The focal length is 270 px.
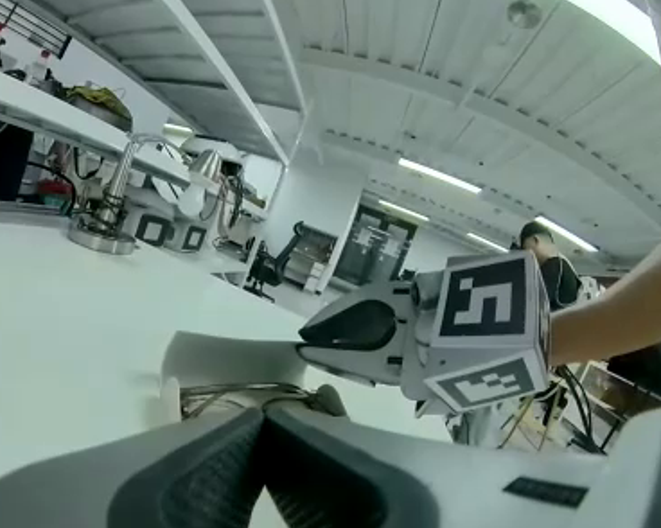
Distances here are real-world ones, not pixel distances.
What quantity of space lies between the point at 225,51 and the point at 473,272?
1788 millimetres

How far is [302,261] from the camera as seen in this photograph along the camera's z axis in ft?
15.223

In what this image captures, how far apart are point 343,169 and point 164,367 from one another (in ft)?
15.287

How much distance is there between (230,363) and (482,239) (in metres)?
5.588

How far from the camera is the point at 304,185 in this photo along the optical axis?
4.533m

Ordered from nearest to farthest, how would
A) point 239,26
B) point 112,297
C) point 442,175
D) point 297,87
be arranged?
point 112,297 < point 239,26 < point 297,87 < point 442,175

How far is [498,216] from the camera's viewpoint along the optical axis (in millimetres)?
4659

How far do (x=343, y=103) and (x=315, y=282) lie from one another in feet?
9.219

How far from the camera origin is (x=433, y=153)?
3965mm

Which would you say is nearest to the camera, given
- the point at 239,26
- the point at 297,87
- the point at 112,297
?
the point at 112,297

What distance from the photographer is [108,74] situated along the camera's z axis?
2743mm

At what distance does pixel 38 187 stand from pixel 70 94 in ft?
4.662

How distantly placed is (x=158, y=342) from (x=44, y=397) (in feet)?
0.466

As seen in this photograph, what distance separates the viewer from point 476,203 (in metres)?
4.639

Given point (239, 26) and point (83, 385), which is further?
point (239, 26)

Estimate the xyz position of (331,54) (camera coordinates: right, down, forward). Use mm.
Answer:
(113, -2102, 2395)

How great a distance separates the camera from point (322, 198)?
4546 mm

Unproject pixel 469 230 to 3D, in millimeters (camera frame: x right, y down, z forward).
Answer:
(2530, -592, 4887)

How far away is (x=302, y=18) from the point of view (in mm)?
2026

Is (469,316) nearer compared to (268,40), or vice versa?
(469,316)

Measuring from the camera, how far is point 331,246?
4.599 m

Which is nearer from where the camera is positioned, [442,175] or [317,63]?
[317,63]

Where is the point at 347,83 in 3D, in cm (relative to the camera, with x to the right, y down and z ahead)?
(29.1, -212.3, 294.2)
